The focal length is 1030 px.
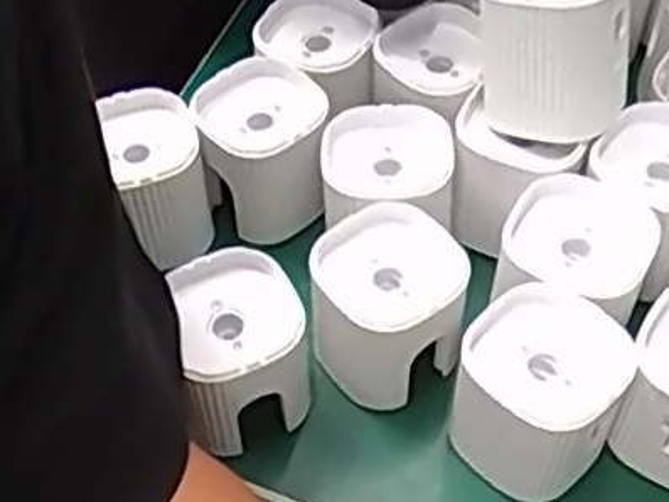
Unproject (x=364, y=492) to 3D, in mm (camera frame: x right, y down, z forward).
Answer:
(12, 95, 406)

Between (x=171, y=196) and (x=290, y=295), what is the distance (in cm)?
9.3

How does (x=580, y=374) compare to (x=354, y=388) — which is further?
(x=354, y=388)

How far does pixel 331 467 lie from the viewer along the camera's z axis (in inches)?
16.20

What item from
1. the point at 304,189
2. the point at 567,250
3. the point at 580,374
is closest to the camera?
the point at 580,374

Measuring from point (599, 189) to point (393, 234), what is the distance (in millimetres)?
86

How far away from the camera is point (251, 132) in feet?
1.498

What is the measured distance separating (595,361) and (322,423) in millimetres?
113

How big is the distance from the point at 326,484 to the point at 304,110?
0.540ft

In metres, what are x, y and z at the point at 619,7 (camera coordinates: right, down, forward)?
(0.111, -0.095, 0.410)

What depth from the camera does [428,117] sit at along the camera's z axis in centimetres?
44.3

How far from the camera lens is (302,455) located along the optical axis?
0.414 meters

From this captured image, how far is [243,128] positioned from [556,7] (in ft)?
0.472

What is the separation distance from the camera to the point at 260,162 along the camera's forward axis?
1.456ft

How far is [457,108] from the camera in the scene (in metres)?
0.452

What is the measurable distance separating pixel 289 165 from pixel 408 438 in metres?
0.127

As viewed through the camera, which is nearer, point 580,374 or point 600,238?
point 580,374

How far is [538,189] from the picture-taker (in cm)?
42.4

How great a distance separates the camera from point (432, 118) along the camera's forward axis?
0.443 m

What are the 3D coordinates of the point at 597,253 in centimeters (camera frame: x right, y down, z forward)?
(10.5, 0.1, 42.0)

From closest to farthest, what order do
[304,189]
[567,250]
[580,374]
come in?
[580,374], [567,250], [304,189]

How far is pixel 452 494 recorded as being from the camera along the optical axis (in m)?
0.407
